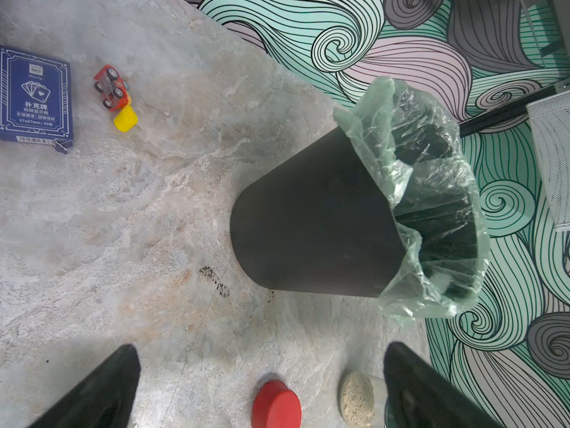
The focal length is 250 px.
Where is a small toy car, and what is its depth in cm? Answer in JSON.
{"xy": [111, 86], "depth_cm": 30.4}
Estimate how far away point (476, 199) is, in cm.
28.4
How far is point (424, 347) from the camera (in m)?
0.651
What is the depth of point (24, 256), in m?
0.247
